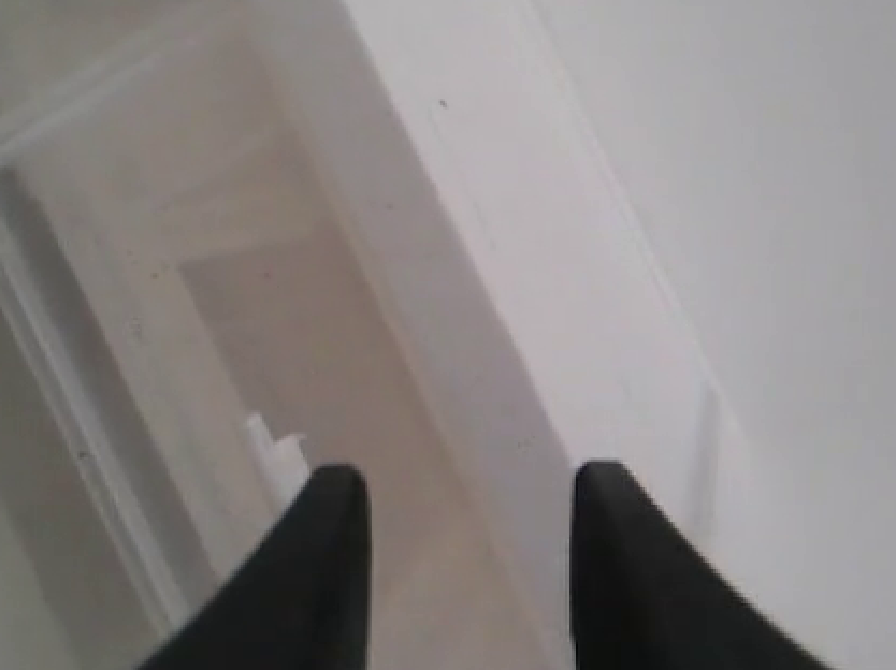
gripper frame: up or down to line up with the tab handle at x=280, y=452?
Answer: down
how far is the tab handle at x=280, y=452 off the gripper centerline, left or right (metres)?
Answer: left 0.039 m
